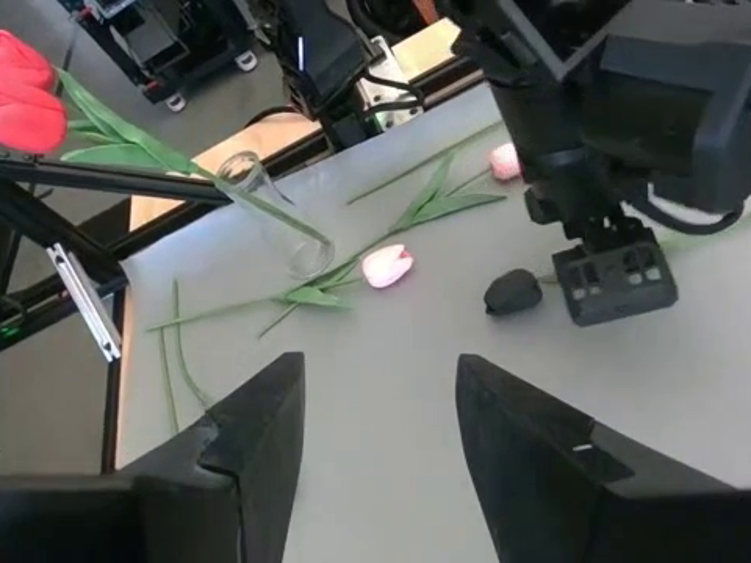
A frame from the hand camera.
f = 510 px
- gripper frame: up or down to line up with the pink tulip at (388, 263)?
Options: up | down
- down
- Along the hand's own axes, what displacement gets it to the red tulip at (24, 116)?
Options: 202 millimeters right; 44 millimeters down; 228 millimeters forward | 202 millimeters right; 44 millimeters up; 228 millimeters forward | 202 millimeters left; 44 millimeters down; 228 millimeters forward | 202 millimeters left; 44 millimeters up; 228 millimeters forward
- 202 millimeters left; 44 millimeters up; 228 millimeters forward
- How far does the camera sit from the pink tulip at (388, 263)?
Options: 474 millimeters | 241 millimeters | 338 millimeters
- 474 millimeters
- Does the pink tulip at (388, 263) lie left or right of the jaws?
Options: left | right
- right
